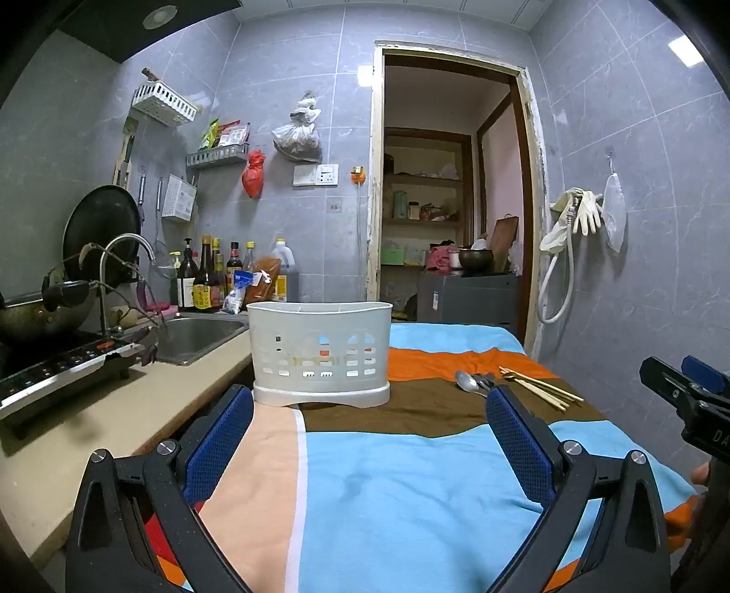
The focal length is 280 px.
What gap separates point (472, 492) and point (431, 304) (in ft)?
4.729

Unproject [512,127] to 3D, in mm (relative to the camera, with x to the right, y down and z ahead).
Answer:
(933, -1155, 1341)

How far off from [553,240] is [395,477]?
1.064 m

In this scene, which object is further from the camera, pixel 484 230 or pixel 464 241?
pixel 464 241

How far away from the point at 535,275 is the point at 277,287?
1045 millimetres

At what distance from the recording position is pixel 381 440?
268mm

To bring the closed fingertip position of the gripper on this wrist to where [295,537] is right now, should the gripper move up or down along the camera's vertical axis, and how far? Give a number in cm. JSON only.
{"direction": "down", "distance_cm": 12.4}

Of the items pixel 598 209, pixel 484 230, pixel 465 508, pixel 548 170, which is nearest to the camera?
pixel 465 508

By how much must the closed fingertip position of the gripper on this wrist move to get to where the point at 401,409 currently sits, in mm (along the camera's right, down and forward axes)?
(44, 91, 200)

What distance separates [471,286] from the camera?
140.0 cm

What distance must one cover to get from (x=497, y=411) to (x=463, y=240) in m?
2.349

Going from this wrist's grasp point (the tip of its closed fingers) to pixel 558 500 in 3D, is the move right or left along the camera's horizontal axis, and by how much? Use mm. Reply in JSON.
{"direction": "right", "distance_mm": 47}

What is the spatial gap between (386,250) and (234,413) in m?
2.177

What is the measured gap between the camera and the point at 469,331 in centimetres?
67.4

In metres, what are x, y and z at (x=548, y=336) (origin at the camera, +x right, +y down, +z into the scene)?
(0.801, 0.126, 1.042)

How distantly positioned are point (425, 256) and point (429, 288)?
2.090 ft

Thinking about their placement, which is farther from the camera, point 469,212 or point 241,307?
point 469,212

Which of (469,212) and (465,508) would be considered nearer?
(465,508)

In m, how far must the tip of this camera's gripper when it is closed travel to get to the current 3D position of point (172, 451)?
0.091

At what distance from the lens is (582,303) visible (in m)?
0.869

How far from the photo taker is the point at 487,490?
7.20 inches

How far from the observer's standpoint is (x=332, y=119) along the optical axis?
93.5 cm

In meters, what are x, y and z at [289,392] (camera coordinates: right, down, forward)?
(-0.099, 0.108, 0.338)

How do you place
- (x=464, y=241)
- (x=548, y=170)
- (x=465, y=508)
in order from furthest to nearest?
(x=464, y=241), (x=548, y=170), (x=465, y=508)

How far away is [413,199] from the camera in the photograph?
2.281m

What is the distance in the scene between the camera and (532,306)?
1073mm

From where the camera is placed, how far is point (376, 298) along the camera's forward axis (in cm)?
107.4
